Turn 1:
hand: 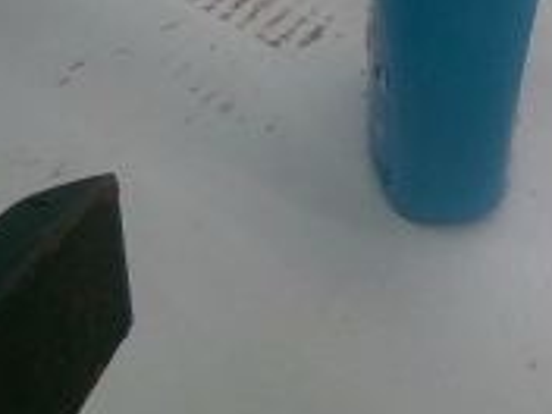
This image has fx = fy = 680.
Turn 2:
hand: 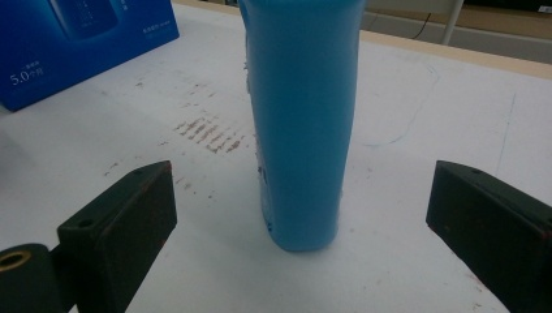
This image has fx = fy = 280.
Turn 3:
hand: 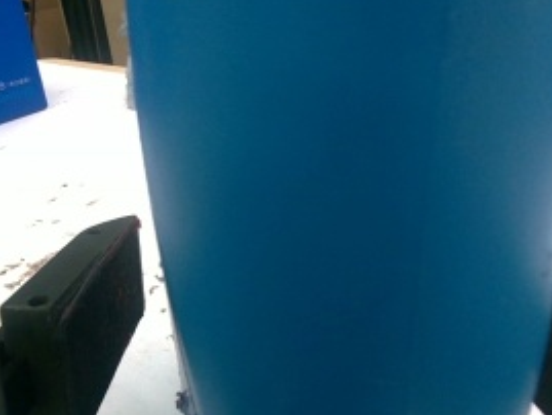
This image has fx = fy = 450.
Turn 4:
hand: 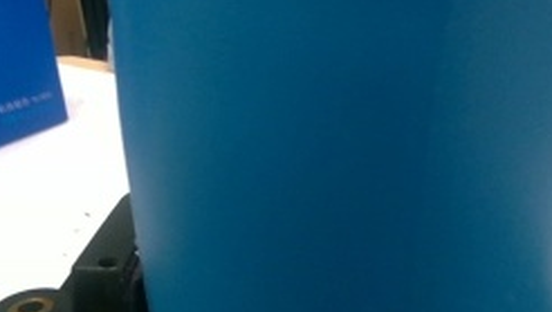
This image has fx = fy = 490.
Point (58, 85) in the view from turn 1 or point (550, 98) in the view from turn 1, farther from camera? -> Point (58, 85) in the view from turn 1.
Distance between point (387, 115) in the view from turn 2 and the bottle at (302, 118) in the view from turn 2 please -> 19.4 cm.
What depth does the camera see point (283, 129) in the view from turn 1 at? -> 30.0 cm.
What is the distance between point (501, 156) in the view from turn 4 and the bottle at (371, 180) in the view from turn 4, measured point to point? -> 1.2 cm.
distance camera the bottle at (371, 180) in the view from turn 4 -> 4.6 cm.
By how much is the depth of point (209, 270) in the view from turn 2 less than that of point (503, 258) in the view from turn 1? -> 6.3 cm.
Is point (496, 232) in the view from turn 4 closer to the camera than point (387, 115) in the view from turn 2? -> Yep.
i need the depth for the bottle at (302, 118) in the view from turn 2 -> 12.1 cm.
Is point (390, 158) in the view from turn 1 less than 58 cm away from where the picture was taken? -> Yep.
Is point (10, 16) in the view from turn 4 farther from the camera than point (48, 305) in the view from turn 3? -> Yep.
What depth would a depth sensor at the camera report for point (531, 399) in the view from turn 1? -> 21.7 cm.
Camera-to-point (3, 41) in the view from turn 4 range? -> 38.2 cm.
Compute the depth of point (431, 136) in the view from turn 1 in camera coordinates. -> 22.2 cm.
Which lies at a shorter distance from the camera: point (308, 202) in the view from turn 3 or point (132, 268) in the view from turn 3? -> Point (308, 202) in the view from turn 3.
